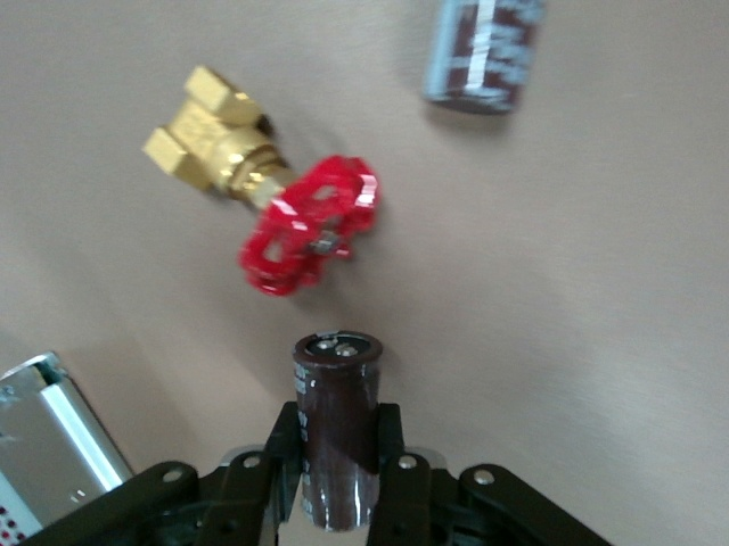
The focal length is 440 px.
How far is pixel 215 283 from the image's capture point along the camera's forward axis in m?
0.175

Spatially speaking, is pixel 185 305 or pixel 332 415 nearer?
pixel 332 415

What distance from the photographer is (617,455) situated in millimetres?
176

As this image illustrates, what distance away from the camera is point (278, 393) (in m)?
0.183

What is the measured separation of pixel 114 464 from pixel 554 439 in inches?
7.40

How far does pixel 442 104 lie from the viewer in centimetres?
14.4

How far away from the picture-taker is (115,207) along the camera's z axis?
171 millimetres

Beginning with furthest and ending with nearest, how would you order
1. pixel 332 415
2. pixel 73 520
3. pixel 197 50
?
pixel 197 50, pixel 332 415, pixel 73 520

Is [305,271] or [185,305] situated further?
[185,305]

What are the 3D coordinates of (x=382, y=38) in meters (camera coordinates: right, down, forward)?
(0.005, -0.082, 0.150)

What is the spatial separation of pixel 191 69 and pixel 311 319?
101 millimetres

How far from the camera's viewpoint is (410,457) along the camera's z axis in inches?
4.70

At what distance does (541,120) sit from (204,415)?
6.95 inches

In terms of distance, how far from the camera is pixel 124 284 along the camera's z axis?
0.585ft

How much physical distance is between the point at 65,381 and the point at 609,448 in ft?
0.750

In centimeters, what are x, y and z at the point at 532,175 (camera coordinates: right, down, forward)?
(5.8, -3.6, 15.6)

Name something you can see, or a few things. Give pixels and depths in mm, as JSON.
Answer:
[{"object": "capacitor", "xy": [336, 427], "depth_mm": 136}, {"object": "red valve", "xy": [310, 222], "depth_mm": 121}]

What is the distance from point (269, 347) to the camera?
0.178 m
